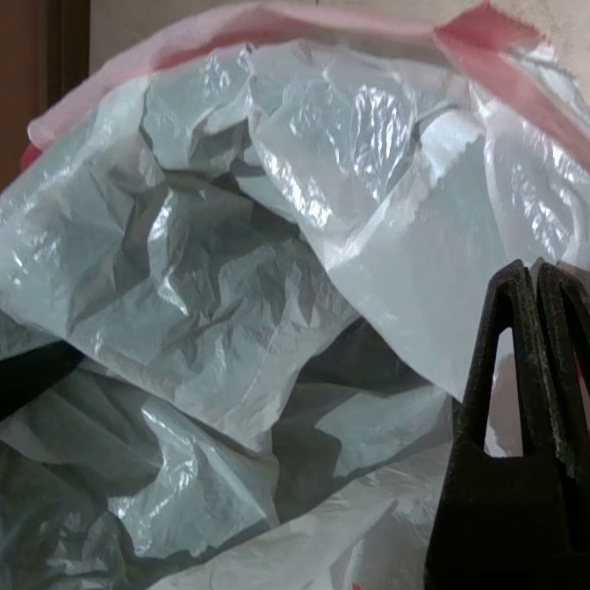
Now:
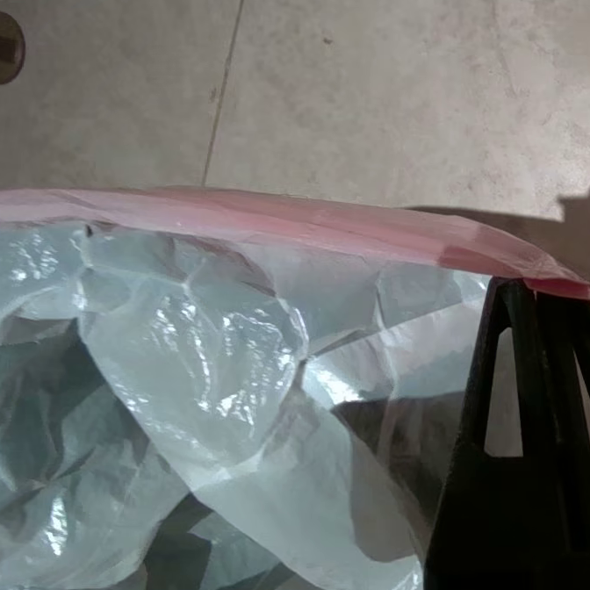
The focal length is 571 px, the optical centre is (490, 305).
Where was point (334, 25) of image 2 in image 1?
[393, 10]
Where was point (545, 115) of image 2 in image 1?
[589, 41]
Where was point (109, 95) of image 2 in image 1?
hidden
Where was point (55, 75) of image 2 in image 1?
hidden
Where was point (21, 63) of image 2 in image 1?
hidden
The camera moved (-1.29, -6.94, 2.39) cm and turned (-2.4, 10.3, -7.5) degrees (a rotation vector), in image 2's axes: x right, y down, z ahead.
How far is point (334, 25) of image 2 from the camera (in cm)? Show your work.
In image 1: (393, 10)
Lens distortion: small
Corrected for the turn = (393, 10) rotated by (2.4, -10.3, 7.5) degrees = (324, -52)
Shift in y = -52 - 25 = -77 px
Pixels from centre = -52 - 305 = -357 px
Depth = (focal length × move down - pixels from centre × move ahead) / shift = (571 × (-6.94) - (-357) × 2.39) / (-77) = (-3962.74 - (-853.23)) / (-77) = -3109.51 / (-77) = 40.4 cm
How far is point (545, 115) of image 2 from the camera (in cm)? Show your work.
In image 1: (589, 41)
Lens distortion: small
Corrected for the turn = (589, 41) rotated by (2.4, -10.3, 7.5) degrees = (522, 26)
Shift in y = 26 - 115 = -89 px
Pixels from centre = 26 - 305 = -279 px
Depth = (focal length × move down - pixels from centre × move ahead) / shift = (571 × (-6.94) - (-279) × 2.39) / (-89) = (-3962.74 - (-666.81)) / (-89) = -3295.93 / (-89) = 37.0 cm
